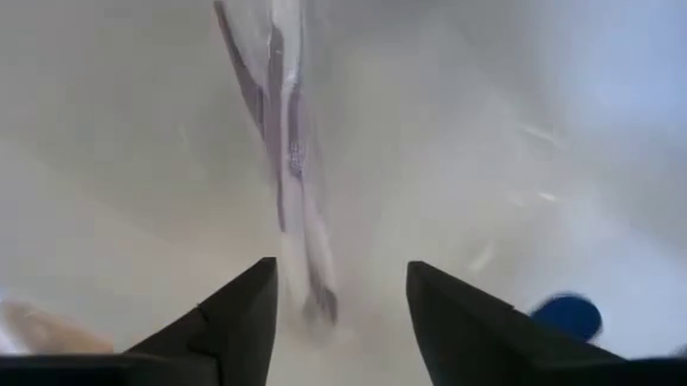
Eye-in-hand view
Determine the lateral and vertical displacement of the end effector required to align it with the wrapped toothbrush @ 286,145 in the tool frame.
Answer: 0.018m to the left; 0.030m up
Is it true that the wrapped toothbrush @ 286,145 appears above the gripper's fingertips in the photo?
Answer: yes
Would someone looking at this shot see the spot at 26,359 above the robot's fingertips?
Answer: no
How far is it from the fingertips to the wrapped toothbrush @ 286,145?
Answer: around 0.050m
